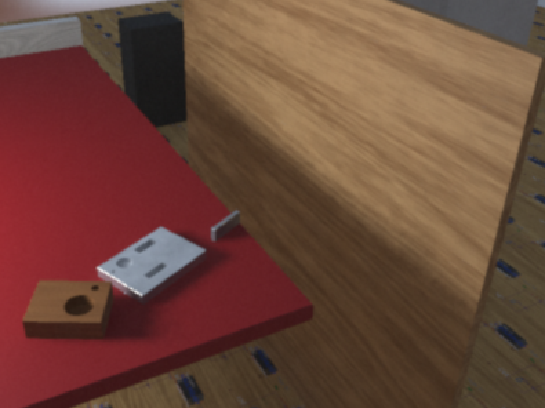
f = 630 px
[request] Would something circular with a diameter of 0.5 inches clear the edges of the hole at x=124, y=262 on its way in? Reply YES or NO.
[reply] YES
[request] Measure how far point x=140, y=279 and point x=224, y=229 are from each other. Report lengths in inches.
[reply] 7.1
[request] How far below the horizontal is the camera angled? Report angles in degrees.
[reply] 33
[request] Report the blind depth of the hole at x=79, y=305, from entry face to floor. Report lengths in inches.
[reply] 0.7
